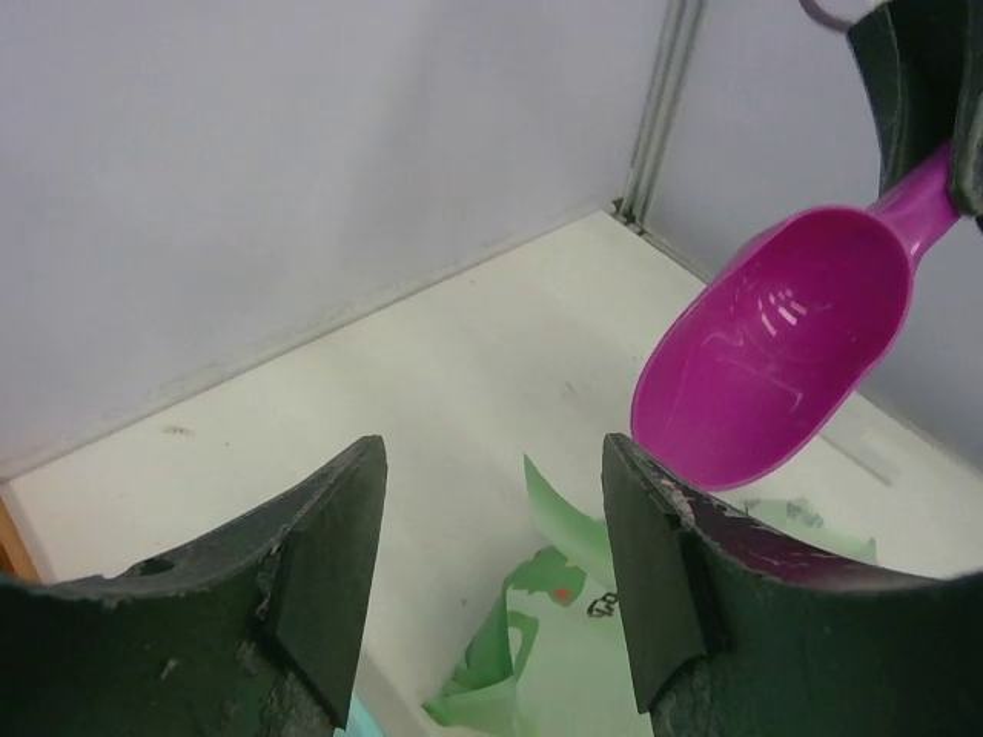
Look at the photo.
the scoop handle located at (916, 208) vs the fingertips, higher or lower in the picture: Higher.
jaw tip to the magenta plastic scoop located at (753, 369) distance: 10 centimeters.
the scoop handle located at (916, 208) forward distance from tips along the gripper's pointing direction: 9 centimeters.
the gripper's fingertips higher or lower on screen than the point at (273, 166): Lower.
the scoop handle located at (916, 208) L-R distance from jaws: Right by 15 centimeters.
